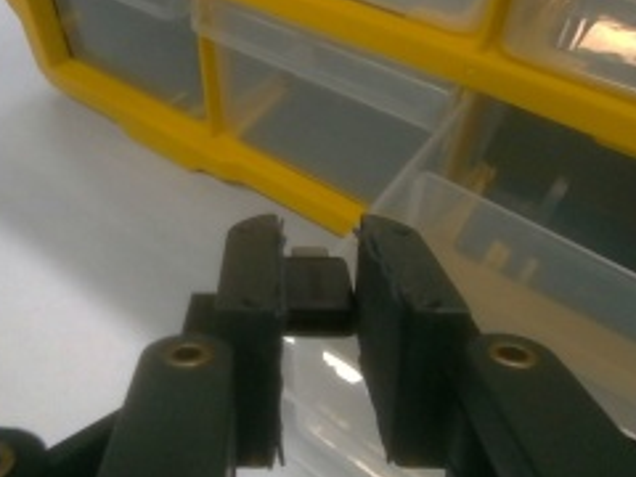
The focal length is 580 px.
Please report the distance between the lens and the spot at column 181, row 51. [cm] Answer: About 27 centimetres
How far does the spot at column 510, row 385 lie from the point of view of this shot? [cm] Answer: About 7 centimetres
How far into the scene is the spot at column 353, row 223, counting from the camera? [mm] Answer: About 265 millimetres
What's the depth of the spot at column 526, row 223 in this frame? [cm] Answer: About 17 centimetres
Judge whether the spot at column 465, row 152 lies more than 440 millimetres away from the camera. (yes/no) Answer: No
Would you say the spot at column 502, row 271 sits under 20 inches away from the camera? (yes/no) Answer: Yes
